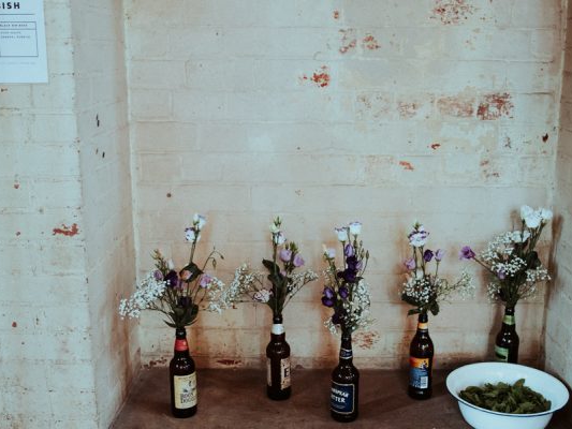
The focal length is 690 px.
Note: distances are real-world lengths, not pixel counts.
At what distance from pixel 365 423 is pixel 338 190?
0.85m

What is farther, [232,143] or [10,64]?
[232,143]

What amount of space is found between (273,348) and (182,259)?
507mm

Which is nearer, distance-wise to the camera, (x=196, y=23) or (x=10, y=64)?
(x=10, y=64)

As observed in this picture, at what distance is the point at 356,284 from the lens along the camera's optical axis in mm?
2386

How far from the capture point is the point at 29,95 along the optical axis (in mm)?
2038

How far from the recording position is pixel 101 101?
228cm

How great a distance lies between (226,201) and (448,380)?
3.42ft

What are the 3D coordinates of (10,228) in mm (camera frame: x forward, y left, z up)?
(2112, 835, -44)

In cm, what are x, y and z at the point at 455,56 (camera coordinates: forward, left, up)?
(252, -62, 58)

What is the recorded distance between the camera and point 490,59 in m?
2.52

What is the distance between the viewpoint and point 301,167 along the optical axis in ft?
8.57

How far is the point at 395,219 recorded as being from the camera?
2639mm

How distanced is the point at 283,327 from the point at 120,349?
0.60 metres

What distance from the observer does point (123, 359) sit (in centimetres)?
253

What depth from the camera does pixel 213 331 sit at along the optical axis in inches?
108

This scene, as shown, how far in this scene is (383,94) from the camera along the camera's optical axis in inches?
100

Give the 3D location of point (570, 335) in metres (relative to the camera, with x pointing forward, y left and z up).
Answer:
(2.41, -1.00, -0.42)

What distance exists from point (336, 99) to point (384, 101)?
179mm

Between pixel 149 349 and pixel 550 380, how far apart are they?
152 cm
